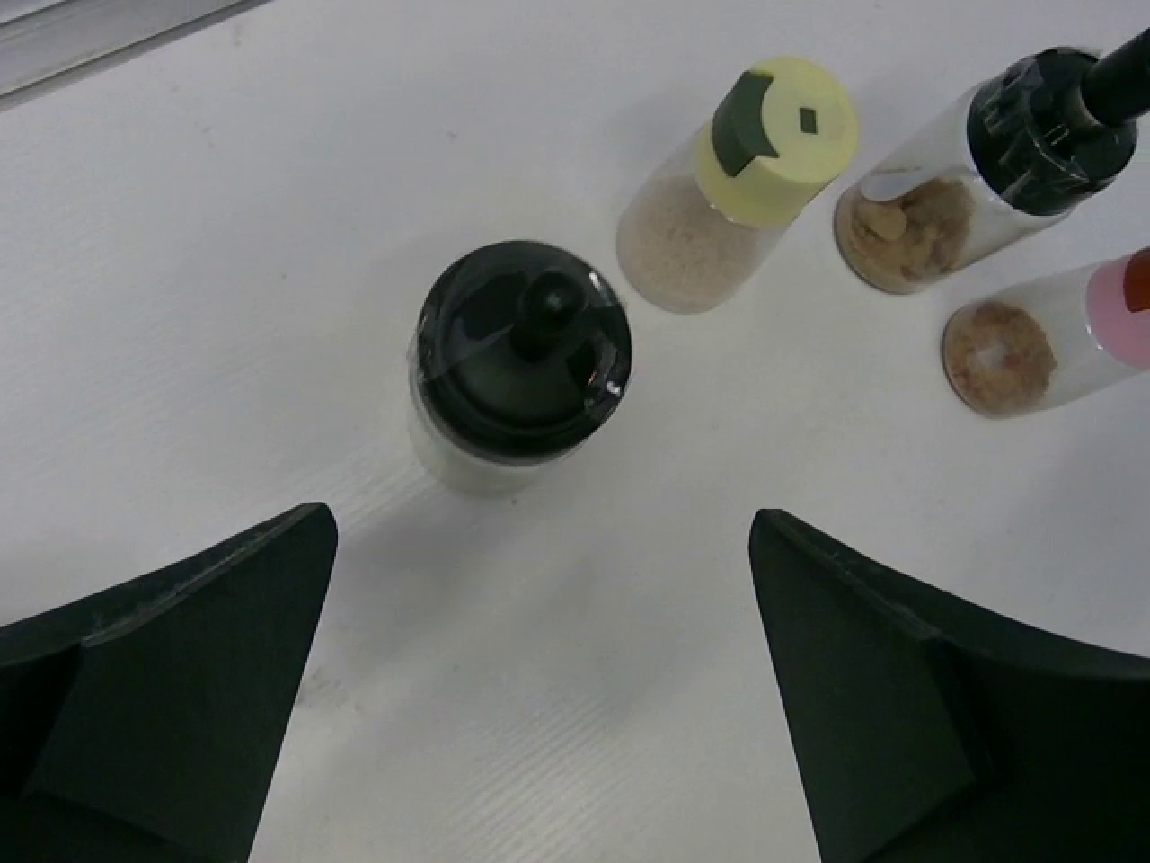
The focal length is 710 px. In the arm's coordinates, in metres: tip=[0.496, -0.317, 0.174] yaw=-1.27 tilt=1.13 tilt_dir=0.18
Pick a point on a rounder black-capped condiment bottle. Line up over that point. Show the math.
Rounder black-capped condiment bottle: at (521, 349)
Spot straight below the gripper: (467, 565)
Offset right in the picture ≈ 0.000 m
Offset up in the picture ≈ 0.047 m
Picture right, in the arm's axes = (cos(yaw), sin(yaw)) = (cos(-1.27), sin(-1.27)) = (0.296, -0.955)
Picture up, in the arm's axes = (-sin(yaw), cos(yaw)) = (0.955, 0.296)
Move = offset right · picture right + offset up · picture up = 0.000 · (0.296, -0.955) + 0.047 · (0.955, 0.296) = (0.045, 0.014) m
Target = tip + move = (0.496, -0.317) + (0.045, 0.014) = (0.541, -0.303) m
Length of the move = √(0.045² + 0.014²) = 0.047 m
Lined up before the move (within 0.02 m)? 0.047 ≥ 0.02, so no
